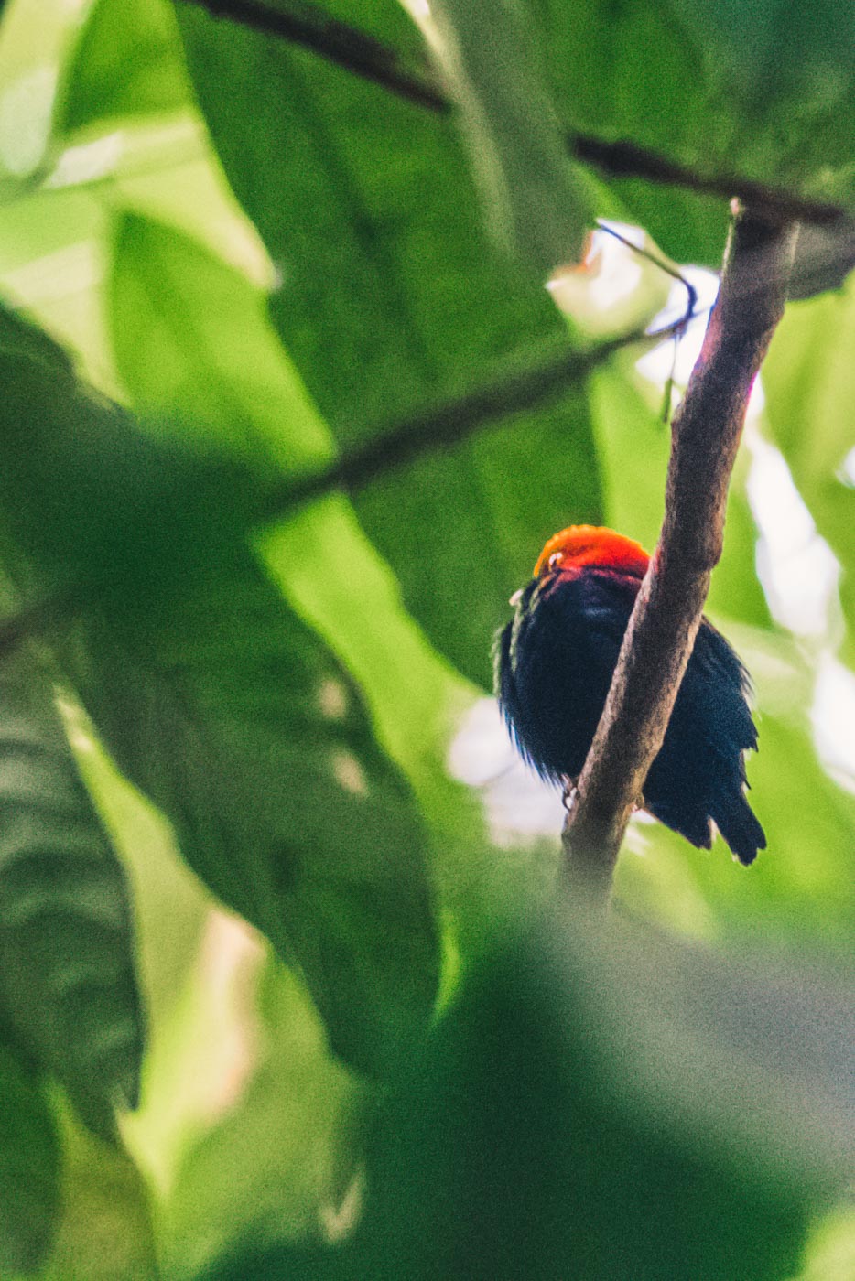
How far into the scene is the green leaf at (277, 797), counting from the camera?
43.7 cm.

